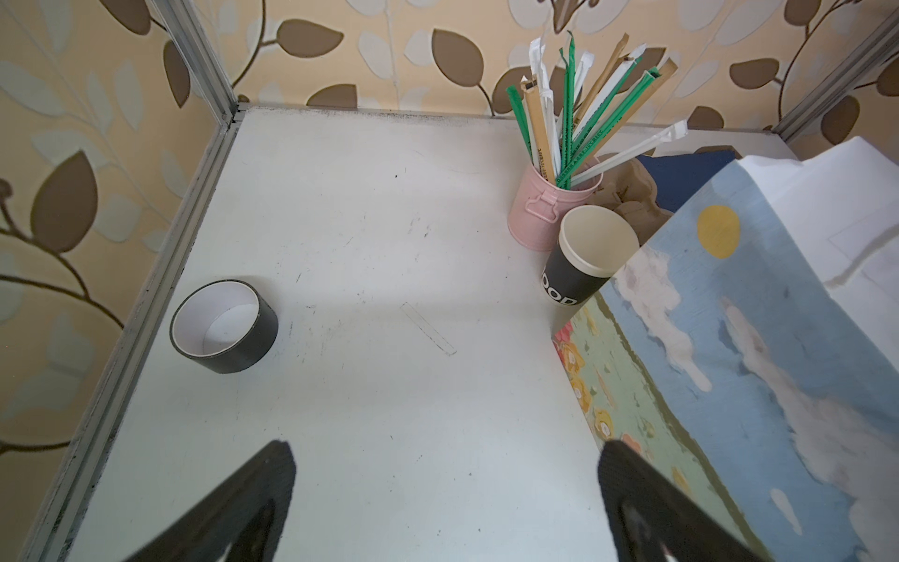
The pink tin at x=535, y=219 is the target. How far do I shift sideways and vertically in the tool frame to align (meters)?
0.125 m right, 0.034 m down
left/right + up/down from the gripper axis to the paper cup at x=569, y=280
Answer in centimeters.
14.8 cm right, 7.8 cm down
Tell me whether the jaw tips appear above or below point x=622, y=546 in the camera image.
above
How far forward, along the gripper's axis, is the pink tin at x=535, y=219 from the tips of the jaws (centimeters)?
35.6 cm
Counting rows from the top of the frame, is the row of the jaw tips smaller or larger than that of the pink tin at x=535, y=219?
larger
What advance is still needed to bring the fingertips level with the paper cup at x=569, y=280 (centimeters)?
27.0 cm
